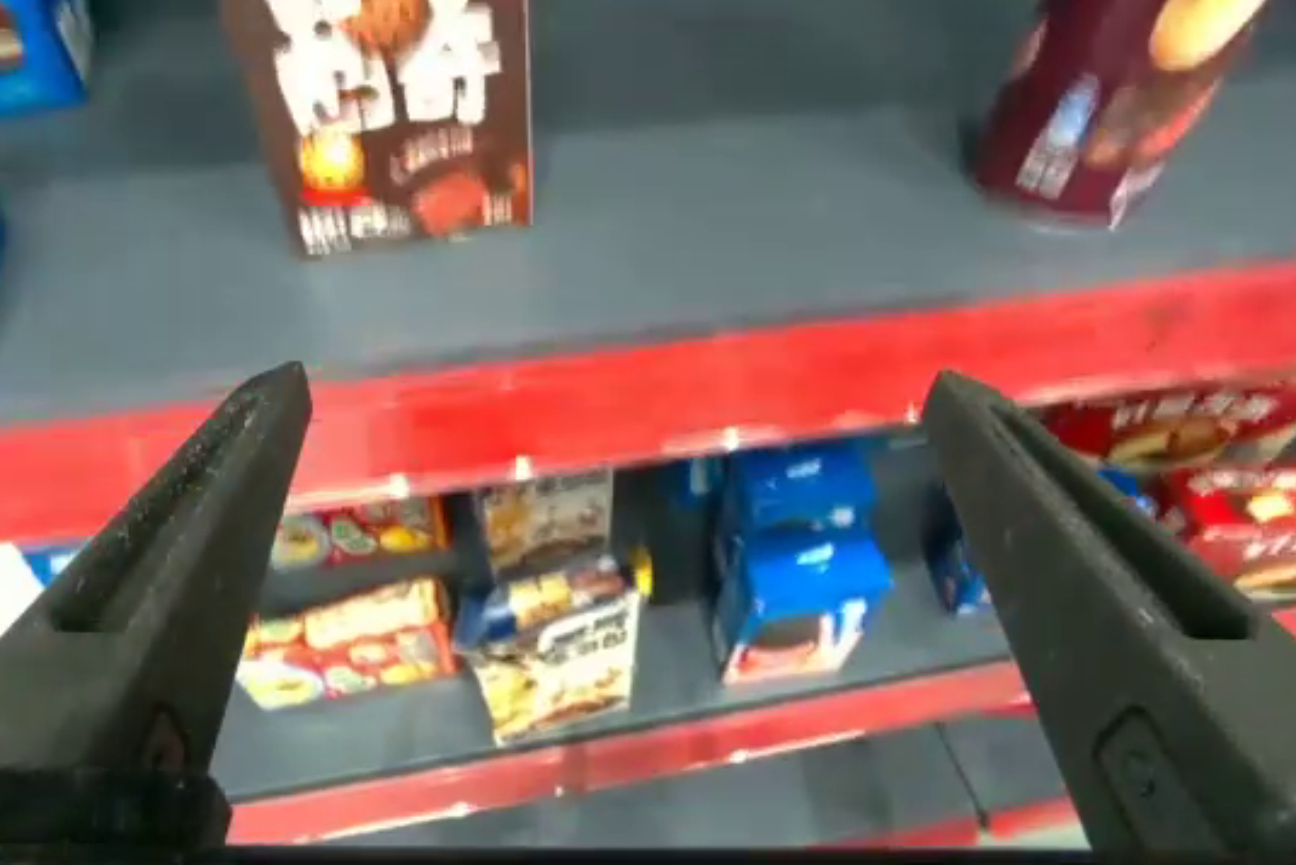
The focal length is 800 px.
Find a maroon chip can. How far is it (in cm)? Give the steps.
Position in the image: (1127, 54)
Edges: (1022, 44), (1193, 124)
Size in pixels = √((1193 − 1022)² + (124 − 44)²) = 189 px
True size ≈ 6.2 cm
Distance = focal length × true size / size in pixels = 800 × 6.2 / 189 = 26.2 cm
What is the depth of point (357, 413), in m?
0.250
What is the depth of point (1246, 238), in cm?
29.9
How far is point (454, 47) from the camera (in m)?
0.242
